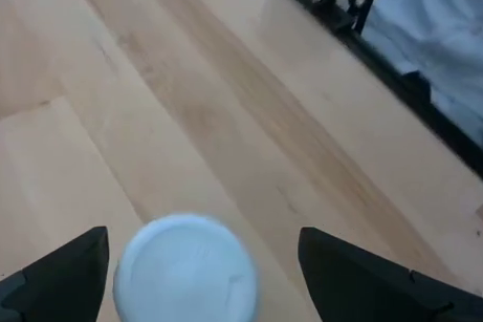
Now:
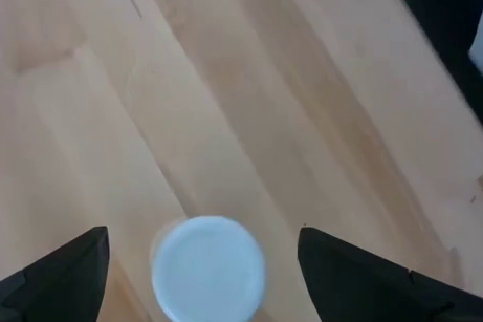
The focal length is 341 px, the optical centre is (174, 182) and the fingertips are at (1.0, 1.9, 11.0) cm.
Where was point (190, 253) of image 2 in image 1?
[166, 256]
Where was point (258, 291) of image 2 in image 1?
[248, 300]
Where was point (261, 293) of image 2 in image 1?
[252, 304]
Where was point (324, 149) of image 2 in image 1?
[308, 186]
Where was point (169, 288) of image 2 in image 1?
[140, 299]
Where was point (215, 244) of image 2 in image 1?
[195, 245]
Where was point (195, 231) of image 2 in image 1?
[172, 230]
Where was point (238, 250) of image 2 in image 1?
[223, 250]
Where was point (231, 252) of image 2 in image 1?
[214, 253]
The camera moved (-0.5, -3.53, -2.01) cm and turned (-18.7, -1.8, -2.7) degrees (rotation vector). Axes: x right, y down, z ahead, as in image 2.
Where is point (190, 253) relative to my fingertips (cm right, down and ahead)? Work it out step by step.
In image 1: (166, 256)
Lens distortion: small
With the camera's turn undone = (166, 256) rotated by (18.7, 1.8, 2.7) degrees = (176, 143)
Parallax in y = 143 - 253 = -110 px
Pixels from centre = 143 - 182 = -39 px
Depth = (focal length · move down - pixels from centre · move ahead) / parallax = (341 · (-3.53) - (-39) · (-2.01)) / (-110) = (-1203.73 - 78.39) / (-110) = -1282.12 / (-110) = 11.7 cm
Right of the camera = (x - centre x) · depth / focal length = (190 - 174) · 11.7 / 341 = 0.5 cm
Down from the camera = (y - centre y) · depth / focal length = (253 - 182) · 11.7 / 341 = 2.4 cm
Offset = (right, down, depth) - fingertips = (0.5, 2.4, 11.7) - (1.0, 1.9, 11.0) = (-0.5, 0.5, 0.7) cm
Would the fingertips close on that exact spot? yes
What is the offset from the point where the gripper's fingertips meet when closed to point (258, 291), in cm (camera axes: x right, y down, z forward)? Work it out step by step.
In image 1: (248, 300)
Lens distortion: small
With the camera's turn undone = (248, 300) rotated by (18.7, 1.8, 2.7) degrees = (252, 188)
Parallax in y = 188 - 291 = -103 px
Pixels from centre = 188 - 182 = 6 px
Depth = (focal length · move down - pixels from centre · move ahead) / parallax = (341 · (-3.53) - 6 · (-2.01)) / (-103) = (-1203.73 - (-12.06)) / (-103) = -1191.67 / (-103) = 11.6 cm
Right of the camera = (x - centre x) · depth / focal length = (258 - 174) · 11.6 / 341 = 2.9 cm
Down from the camera = (y - centre y) · depth / focal length = (291 - 182) · 11.6 / 341 = 3.7 cm
Offset = (right, down, depth) - fingertips = (2.9, 3.7, 11.6) - (1.0, 1.9, 11.0) = (1.9, 1.8, 0.6) cm
Would the fingertips close on that exact spot? no
